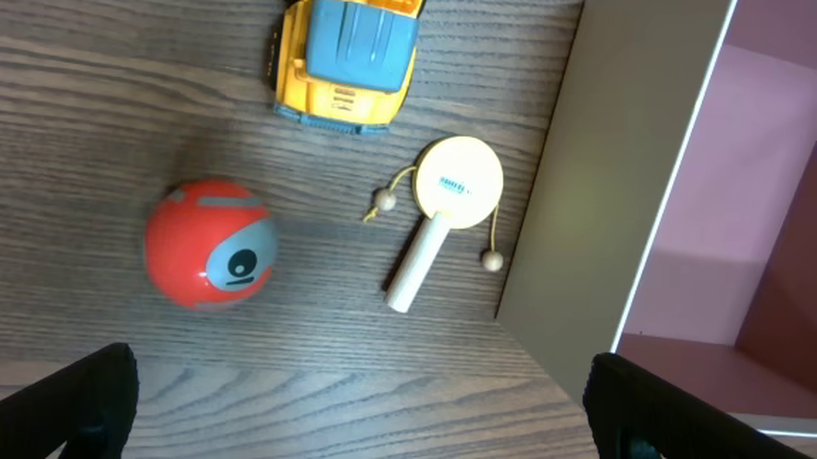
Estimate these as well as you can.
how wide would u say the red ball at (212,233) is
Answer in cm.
My estimate is 5.3 centimetres.

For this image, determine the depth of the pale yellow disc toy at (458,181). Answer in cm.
Somewhere near 24.8 centimetres.

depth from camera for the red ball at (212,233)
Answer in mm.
The depth is 186 millimetres.

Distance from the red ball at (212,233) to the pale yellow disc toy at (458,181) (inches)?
The distance is about 5.1 inches.

